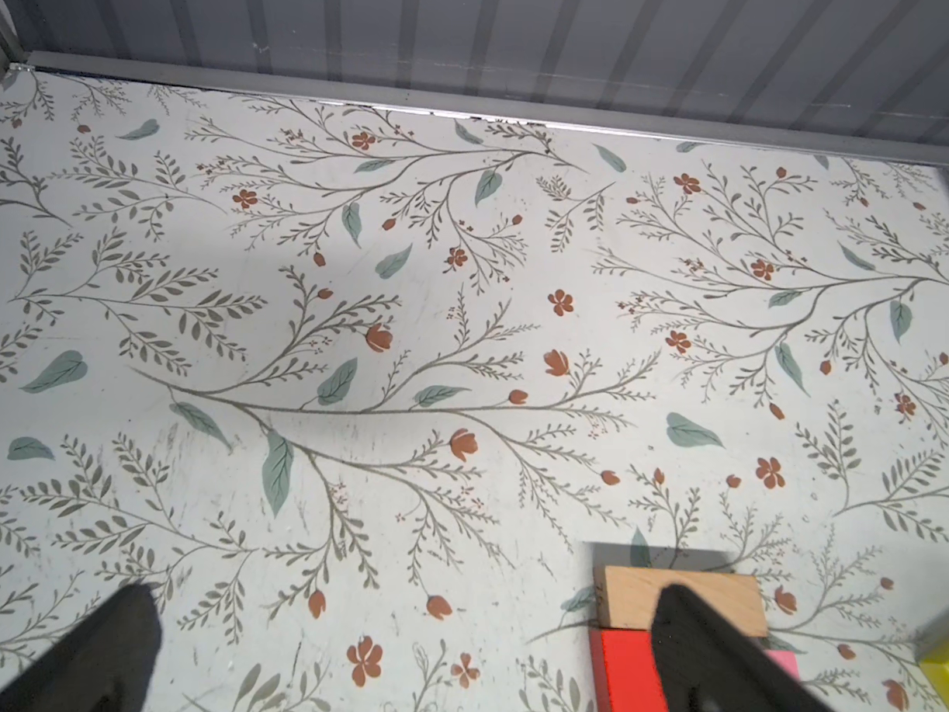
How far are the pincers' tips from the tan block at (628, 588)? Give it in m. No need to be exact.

The tan block at (628, 588) is 0.20 meters away.

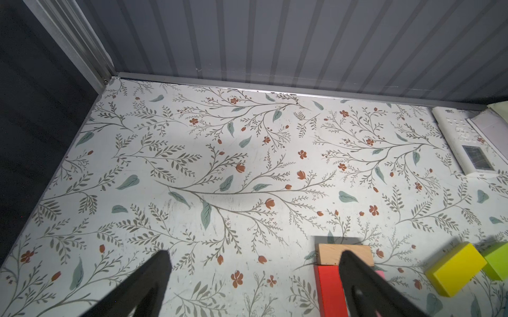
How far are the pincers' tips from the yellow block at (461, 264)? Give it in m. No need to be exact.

The yellow block at (461, 264) is 0.34 meters away.

